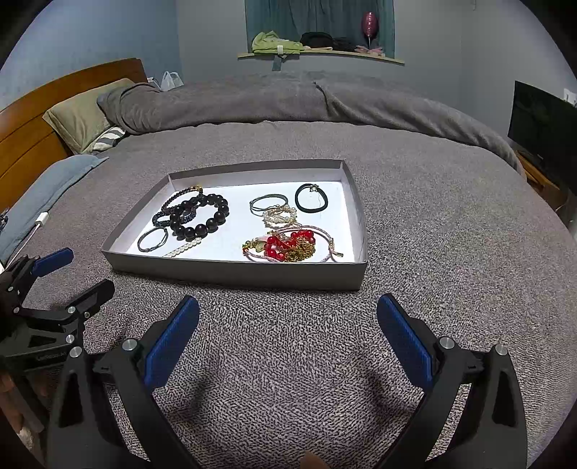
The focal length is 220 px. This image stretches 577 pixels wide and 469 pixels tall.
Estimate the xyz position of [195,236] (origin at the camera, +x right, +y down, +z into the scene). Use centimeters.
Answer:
(-11.1, 0.0, 25.6)

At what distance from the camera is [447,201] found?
0.273 meters

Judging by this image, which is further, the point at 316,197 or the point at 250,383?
the point at 316,197

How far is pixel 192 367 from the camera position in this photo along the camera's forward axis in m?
0.135

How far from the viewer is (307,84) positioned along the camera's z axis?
64.9cm

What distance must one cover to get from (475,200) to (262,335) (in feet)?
1.245

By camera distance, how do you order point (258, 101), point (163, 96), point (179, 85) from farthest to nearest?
point (179, 85) > point (163, 96) > point (258, 101)

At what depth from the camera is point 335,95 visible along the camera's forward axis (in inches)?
22.48

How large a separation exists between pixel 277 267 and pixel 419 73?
2.454m

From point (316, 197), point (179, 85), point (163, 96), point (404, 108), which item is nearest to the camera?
point (316, 197)

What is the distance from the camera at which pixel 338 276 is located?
6.69 inches

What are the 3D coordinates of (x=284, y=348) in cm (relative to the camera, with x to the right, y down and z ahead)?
(-0.2, 8.1, 14.7)

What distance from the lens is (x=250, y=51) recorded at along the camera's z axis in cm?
157.1

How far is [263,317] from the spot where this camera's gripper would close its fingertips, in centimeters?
5.2

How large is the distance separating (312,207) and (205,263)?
15.1cm

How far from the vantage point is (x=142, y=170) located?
1.460 ft

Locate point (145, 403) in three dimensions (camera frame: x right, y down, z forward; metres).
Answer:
(-0.039, 0.046, 0.038)

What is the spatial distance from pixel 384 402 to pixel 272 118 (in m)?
0.720

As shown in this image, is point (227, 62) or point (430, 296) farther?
point (227, 62)

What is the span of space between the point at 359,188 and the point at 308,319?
0.213 metres

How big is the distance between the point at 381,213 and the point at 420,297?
0.124m

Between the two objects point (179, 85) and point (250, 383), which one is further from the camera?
point (179, 85)

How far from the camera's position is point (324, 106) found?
23.21 inches

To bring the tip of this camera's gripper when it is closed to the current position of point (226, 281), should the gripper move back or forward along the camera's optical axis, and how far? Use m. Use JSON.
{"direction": "forward", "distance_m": 0.061}

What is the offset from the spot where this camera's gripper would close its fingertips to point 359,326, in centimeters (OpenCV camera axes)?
(5.4, 3.2, 2.4)

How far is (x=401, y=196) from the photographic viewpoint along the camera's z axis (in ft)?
0.935

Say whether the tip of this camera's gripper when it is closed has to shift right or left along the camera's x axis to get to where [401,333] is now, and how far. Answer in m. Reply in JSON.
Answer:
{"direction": "right", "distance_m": 0.047}
